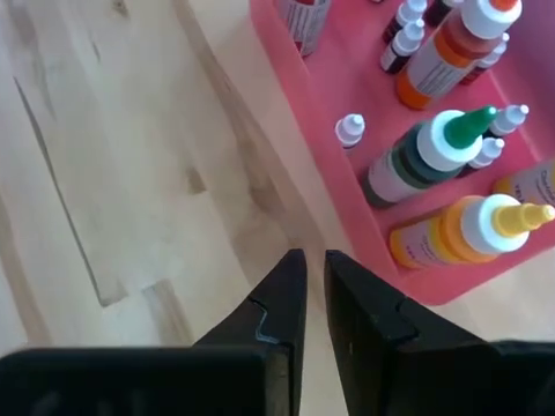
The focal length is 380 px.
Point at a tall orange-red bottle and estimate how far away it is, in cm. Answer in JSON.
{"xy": [466, 38], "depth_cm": 21.2}
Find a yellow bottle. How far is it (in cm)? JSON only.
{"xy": [479, 229], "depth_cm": 17.3}
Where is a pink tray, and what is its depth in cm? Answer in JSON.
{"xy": [335, 84], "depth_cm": 28.5}
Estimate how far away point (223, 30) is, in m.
0.282
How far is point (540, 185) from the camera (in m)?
0.235
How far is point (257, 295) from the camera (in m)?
0.077
